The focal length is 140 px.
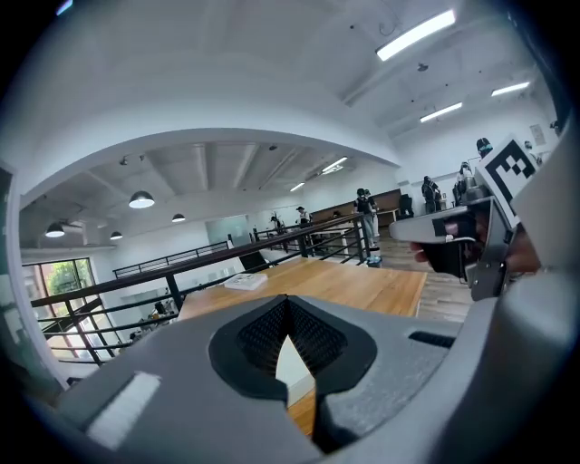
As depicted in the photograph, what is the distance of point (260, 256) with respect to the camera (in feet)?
21.818

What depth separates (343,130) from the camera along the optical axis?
2.017m

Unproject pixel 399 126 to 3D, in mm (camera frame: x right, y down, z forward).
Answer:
(3638, -3382, 3069)

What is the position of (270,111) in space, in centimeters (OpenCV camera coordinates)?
(-20.3, -140.3, 130.7)

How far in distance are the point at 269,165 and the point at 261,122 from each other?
4.072 m

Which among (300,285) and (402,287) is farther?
(300,285)

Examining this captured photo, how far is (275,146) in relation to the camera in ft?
9.417

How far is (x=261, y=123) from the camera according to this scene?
1231 mm

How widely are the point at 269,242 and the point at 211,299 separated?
71.1 cm

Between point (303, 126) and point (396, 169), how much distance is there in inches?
177.27

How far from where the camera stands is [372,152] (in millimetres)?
2473

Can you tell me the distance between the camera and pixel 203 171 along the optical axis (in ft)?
13.648

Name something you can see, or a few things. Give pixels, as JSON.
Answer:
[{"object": "folder", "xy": [293, 362]}]

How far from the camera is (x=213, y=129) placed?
0.998m

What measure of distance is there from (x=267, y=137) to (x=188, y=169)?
12.771 ft

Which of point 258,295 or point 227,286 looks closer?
point 258,295

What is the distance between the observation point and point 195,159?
3377 millimetres
